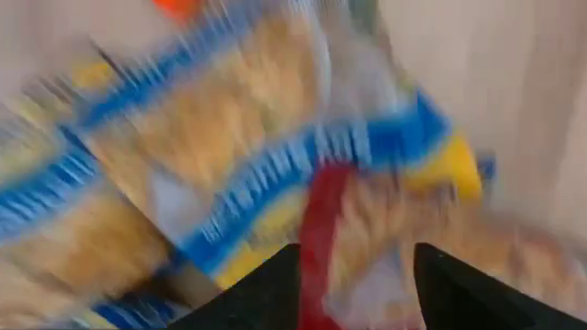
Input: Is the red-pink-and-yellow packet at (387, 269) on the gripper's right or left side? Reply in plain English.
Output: To center on the red-pink-and-yellow packet at (387, 269), the arm must translate right.
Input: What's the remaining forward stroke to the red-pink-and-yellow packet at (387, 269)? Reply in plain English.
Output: The forward distance from the fingertips along the gripper's axis to the red-pink-and-yellow packet at (387, 269) is 17 mm.
